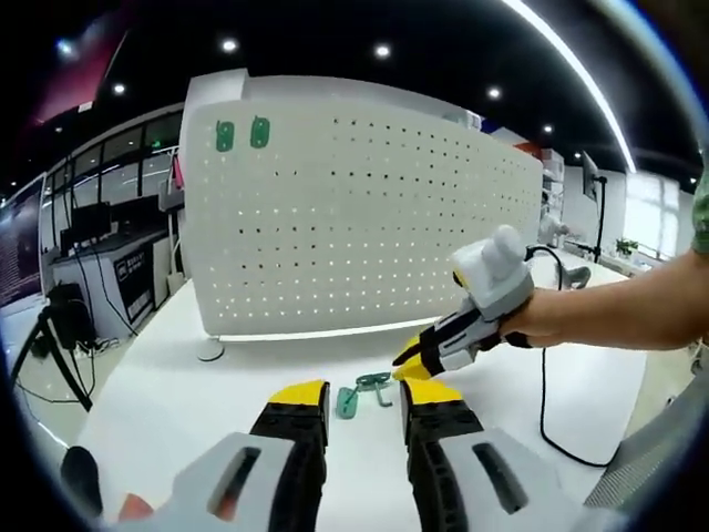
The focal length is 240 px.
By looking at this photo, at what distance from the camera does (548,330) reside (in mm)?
172

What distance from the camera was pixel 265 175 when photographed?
276 mm

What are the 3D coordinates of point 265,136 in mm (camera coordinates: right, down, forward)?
(-128, -180, 258)

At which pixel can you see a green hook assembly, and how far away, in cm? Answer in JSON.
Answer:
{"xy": [347, 405], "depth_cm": 23.4}

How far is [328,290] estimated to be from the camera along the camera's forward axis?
13.94 inches

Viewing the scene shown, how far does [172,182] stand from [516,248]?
9.024 ft

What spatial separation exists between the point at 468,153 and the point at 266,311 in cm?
42.8

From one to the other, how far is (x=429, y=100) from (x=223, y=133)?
3401 mm

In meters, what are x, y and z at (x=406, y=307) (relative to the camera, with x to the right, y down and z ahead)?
(0.080, 0.064, 0.403)

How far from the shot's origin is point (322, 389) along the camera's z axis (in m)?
0.098

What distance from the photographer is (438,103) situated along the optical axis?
8.526 feet

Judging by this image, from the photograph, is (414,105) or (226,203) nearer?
(226,203)

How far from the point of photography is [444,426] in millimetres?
63

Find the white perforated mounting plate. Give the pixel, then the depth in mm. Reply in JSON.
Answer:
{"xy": [366, 211], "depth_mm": 330}

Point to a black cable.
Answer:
[543,390]

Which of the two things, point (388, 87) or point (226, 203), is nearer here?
point (226, 203)

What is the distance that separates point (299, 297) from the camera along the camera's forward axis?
345 mm

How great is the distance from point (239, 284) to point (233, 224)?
8.8cm

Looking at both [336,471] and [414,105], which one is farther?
[414,105]

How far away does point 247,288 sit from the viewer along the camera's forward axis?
31.8cm
